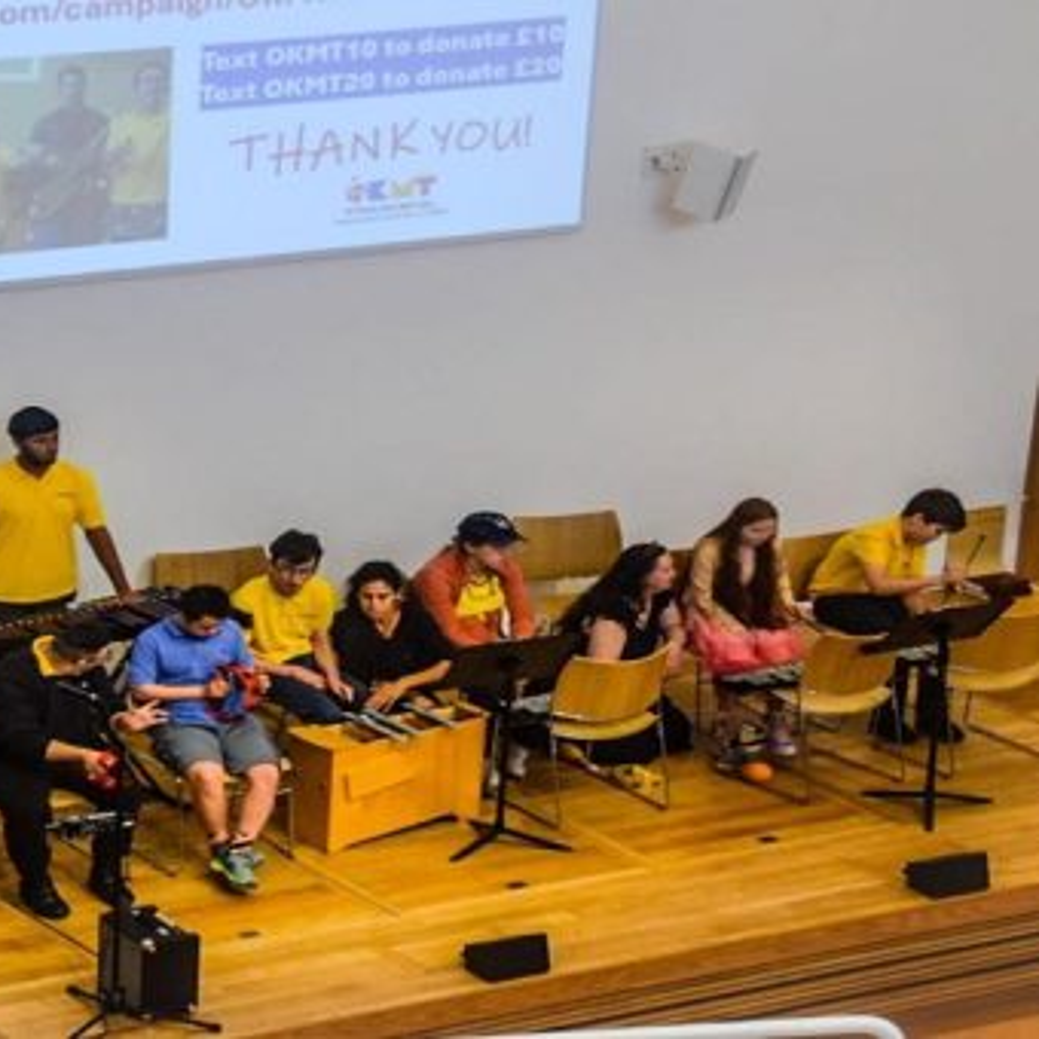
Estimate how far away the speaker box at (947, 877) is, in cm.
1040.6
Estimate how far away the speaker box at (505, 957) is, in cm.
964.1
